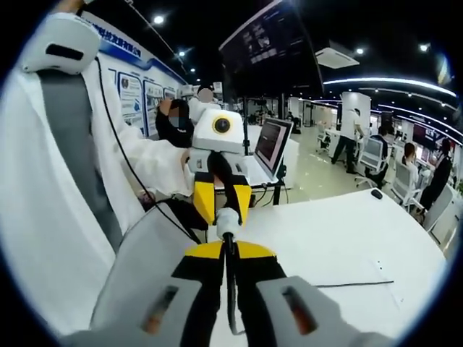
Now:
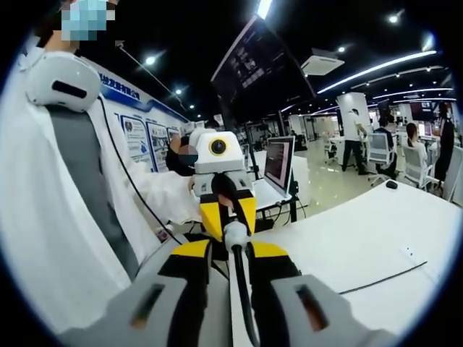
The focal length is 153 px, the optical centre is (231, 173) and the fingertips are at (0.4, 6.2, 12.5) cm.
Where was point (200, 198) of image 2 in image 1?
[194, 175]
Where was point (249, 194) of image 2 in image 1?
[244, 181]
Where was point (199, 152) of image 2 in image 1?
[199, 125]
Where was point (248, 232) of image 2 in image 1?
[240, 221]
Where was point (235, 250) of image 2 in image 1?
[226, 237]
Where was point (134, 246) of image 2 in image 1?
[118, 216]
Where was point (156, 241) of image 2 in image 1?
[140, 209]
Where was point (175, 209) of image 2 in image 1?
[164, 180]
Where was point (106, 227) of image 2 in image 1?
[93, 199]
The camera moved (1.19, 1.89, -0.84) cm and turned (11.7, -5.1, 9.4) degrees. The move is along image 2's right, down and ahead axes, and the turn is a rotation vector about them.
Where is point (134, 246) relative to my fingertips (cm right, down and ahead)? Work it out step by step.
Match in image 1: (118, 216)
Lens distortion: too large to triangulate
Depth ≈ 22.5 cm
Right of the camera ≈ -18.7 cm
Down from the camera ≈ 14.1 cm
Offset = (right, down, depth) − fingertips = (-18.7, 14.1, 22.5) − (0.4, 6.2, 12.5) = (-19.1, 7.9, 10.0) cm
Would the fingertips close on that exact spot? no
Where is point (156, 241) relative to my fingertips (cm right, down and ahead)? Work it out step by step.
Match in image 1: (140, 209)
Lens distortion: too large to triangulate
Depth ≈ 30.1 cm
Right of the camera ≈ -17.5 cm
Down from the camera ≈ 15.7 cm
Offset = (right, down, depth) − fingertips = (-17.5, 15.7, 30.1) − (0.4, 6.2, 12.5) = (-17.9, 9.5, 17.6) cm
Would the fingertips close on that exact spot? no
